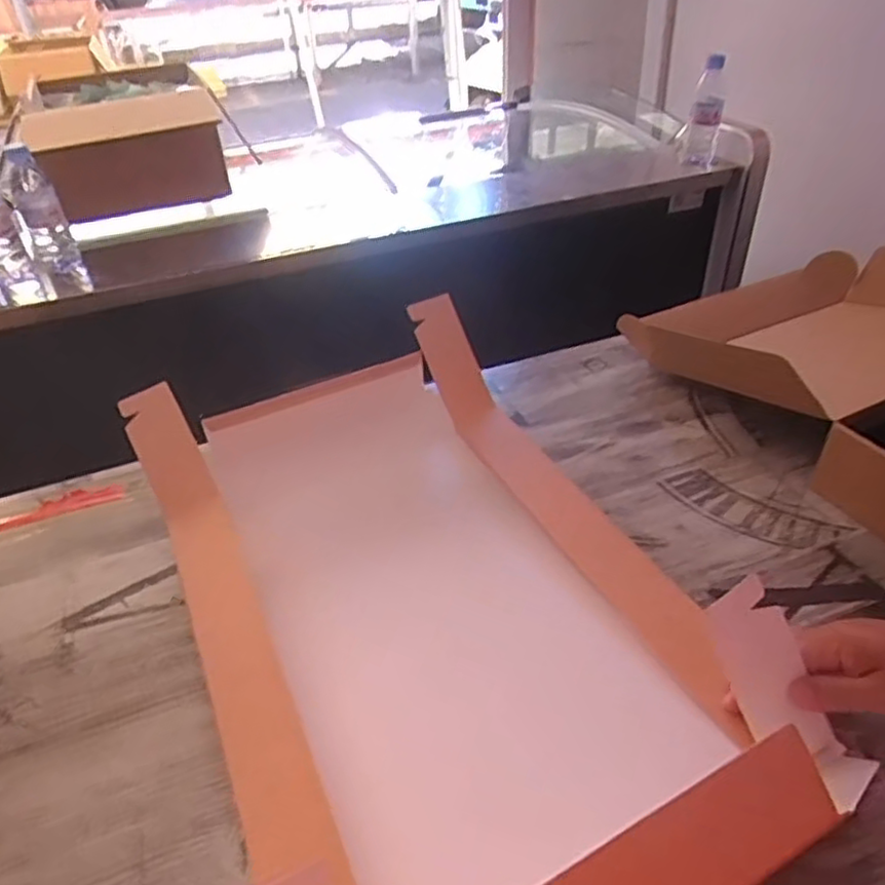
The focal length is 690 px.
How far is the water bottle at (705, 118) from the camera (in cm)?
131.9
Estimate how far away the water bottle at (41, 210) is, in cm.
100.3
